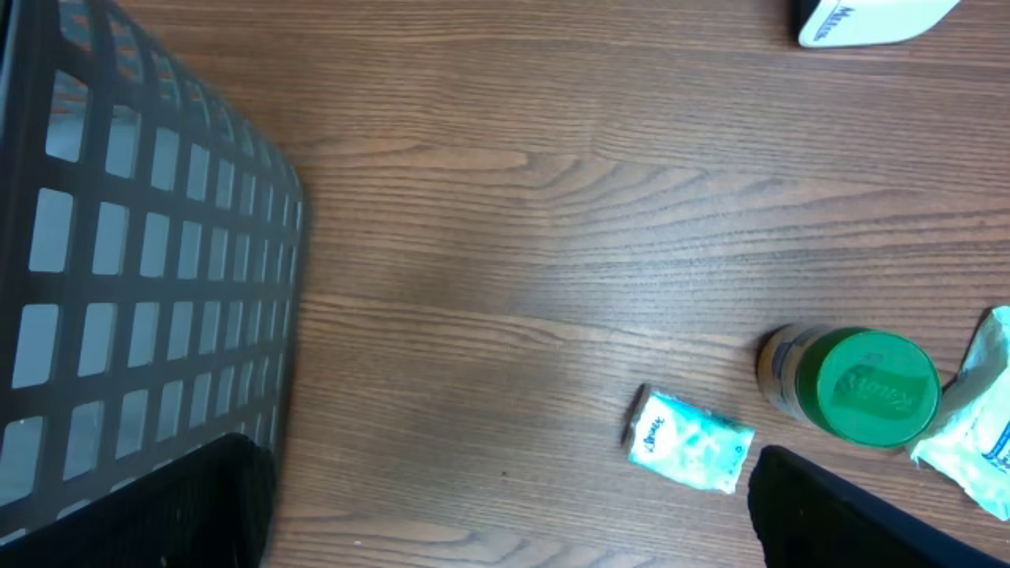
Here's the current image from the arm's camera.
1. Does the teal packet at pixel (x=688, y=444) stretch wider than 4 cm?
Yes.
2. Estimate the physical length of the teal packet at pixel (x=688, y=444) from the picture. Tell me briefly.
I'd say 7.6 cm.
